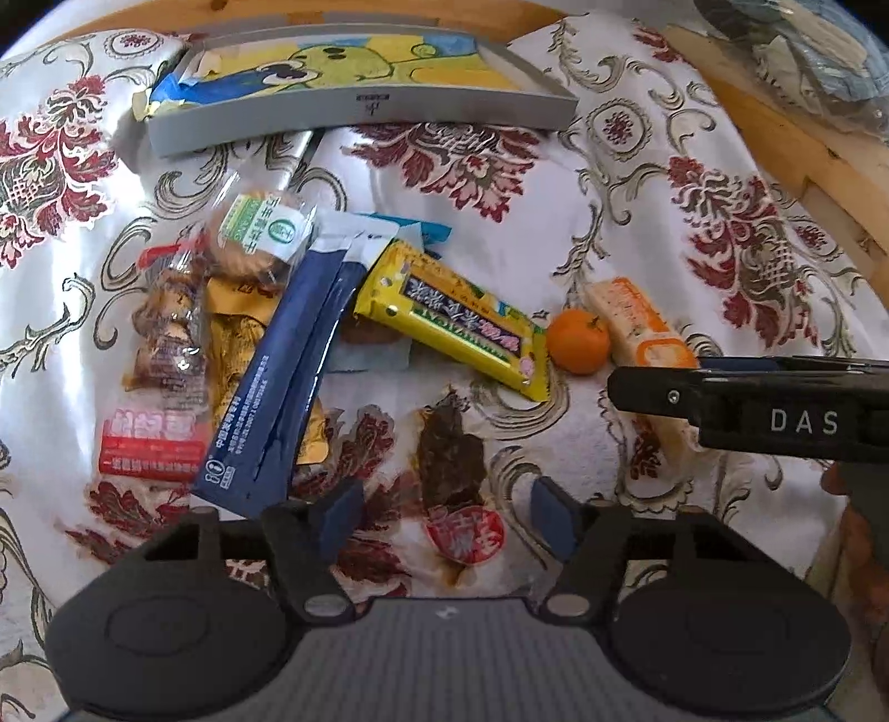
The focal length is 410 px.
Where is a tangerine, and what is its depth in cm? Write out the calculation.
Position in the image: (578, 340)
Edge pixels: (578, 308), (578, 375)
Apparent size = 375 - 308 = 67 px
Physical size ~ 3.7 cm
Distance from the camera = focal length * physical size / apparent size = 410 * 3.7 / 67 = 22.6 cm
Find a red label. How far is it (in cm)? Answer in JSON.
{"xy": [466, 535], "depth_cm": 14.2}
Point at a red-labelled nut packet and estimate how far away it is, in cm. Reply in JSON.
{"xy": [161, 389], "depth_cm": 15.8}
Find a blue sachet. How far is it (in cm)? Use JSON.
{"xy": [277, 389], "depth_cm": 16.6}
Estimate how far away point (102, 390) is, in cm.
15.5
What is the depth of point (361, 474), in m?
0.16
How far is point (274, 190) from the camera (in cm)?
18.4
